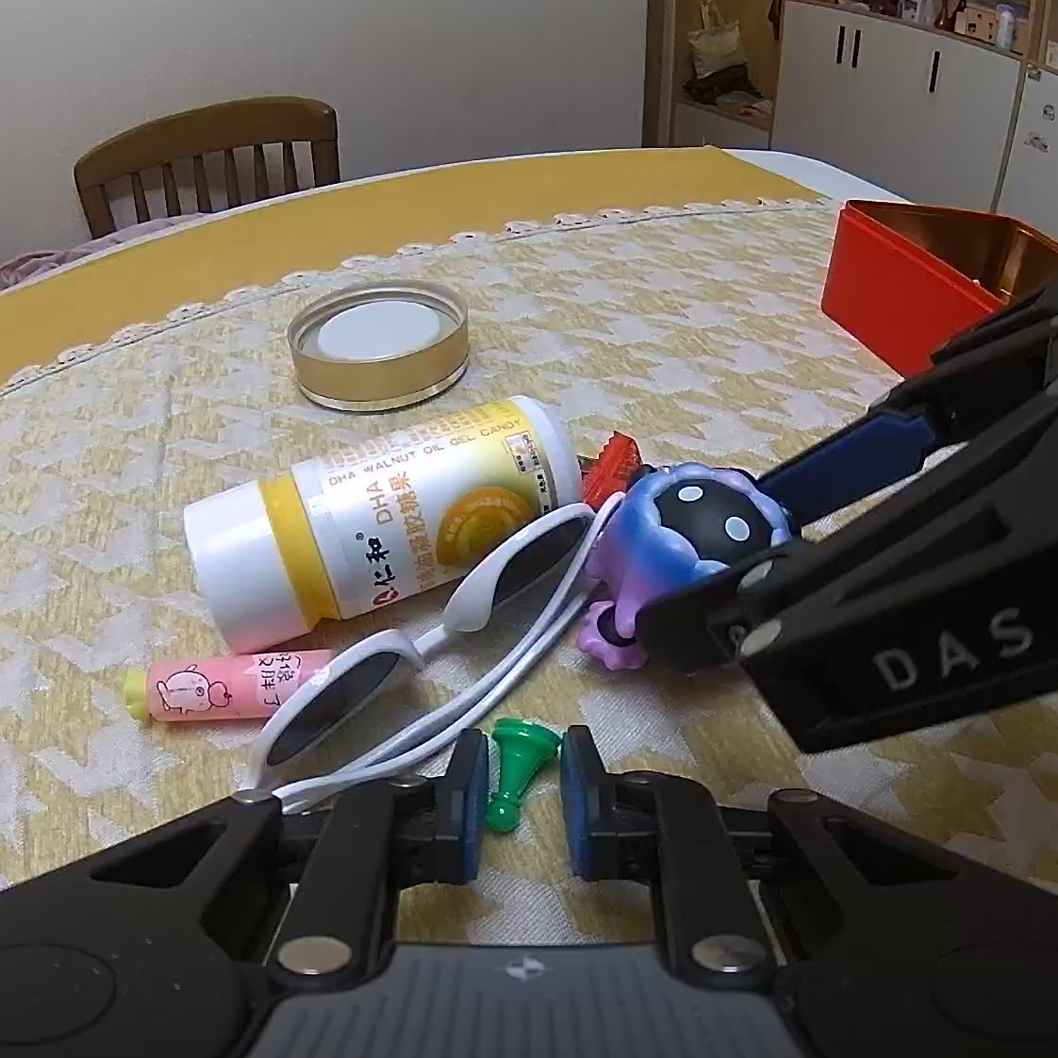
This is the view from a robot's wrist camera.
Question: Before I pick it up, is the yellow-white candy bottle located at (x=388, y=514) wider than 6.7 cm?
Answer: nope

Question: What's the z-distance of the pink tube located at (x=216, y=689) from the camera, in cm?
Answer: 16.7 cm

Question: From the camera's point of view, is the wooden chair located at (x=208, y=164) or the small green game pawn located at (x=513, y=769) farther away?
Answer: the wooden chair

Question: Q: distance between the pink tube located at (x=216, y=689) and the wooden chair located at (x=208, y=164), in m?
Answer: 1.080 m

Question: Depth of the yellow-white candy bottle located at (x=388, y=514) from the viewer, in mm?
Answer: 175 mm

